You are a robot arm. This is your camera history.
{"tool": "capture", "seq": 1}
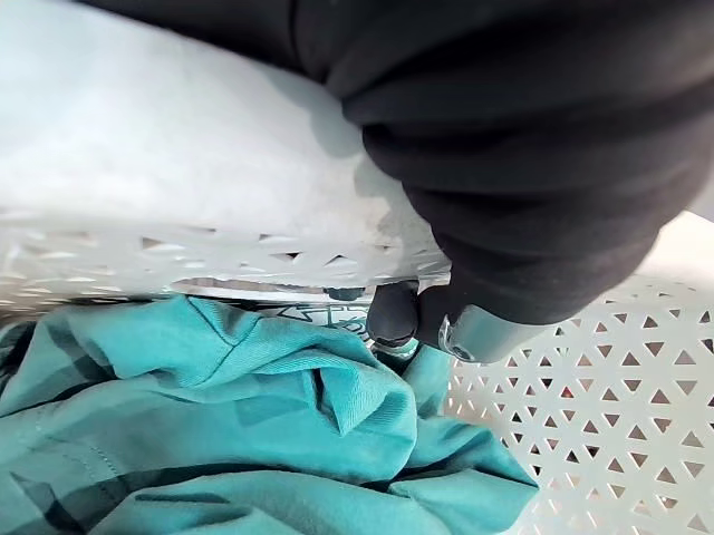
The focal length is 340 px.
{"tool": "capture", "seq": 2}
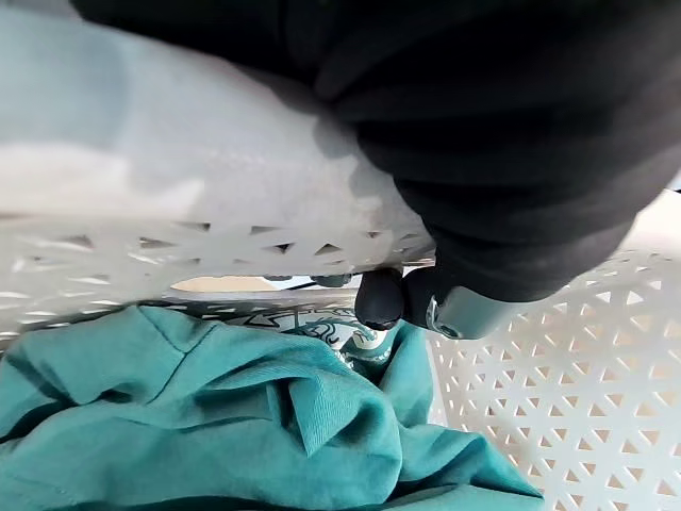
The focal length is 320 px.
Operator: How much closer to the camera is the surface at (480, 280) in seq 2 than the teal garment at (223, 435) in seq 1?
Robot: 6.3 centimetres
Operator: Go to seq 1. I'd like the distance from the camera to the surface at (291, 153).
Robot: 6.1 centimetres
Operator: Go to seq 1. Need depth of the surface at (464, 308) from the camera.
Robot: 8.6 centimetres
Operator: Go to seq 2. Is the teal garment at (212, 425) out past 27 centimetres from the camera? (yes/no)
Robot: no
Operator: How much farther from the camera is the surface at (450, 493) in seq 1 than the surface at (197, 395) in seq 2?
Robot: 3.4 centimetres
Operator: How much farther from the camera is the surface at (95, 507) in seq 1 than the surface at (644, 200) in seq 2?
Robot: 7.2 centimetres
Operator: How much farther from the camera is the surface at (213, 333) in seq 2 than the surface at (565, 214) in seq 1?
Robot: 7.1 centimetres
